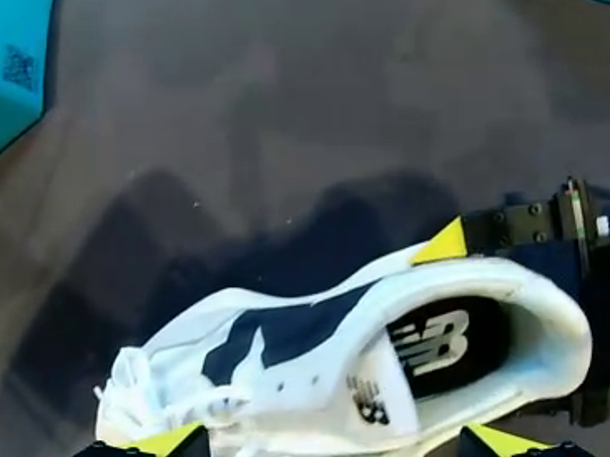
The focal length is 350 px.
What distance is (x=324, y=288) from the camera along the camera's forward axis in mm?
221

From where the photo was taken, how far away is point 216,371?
6.15 inches

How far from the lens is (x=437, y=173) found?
0.220 metres

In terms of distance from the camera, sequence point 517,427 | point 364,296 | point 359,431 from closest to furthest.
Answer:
point 359,431 < point 364,296 < point 517,427

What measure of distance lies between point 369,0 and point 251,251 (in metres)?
0.210

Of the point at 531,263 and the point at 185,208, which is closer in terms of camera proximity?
the point at 531,263

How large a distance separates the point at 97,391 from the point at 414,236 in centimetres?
26.3

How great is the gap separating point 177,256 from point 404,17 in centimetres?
24.0

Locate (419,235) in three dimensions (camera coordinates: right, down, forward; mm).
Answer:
(74, 3, 219)

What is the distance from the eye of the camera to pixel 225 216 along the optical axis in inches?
8.92

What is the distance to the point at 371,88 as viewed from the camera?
225 mm

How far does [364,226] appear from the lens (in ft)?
0.726

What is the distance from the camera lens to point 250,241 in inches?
8.86

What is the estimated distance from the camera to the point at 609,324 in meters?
0.118

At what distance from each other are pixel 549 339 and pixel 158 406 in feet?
0.628

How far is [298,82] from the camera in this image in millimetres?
228

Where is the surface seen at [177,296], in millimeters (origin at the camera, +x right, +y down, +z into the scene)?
(-88, 44, 226)

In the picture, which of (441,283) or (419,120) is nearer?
(441,283)

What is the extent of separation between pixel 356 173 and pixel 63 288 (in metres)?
0.239

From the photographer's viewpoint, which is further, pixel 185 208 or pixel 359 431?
pixel 185 208

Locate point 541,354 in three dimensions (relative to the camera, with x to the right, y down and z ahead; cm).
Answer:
(10.8, 5.4, 12.7)

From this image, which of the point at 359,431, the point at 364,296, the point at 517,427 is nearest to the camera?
the point at 359,431

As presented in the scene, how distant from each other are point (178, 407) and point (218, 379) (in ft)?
0.084
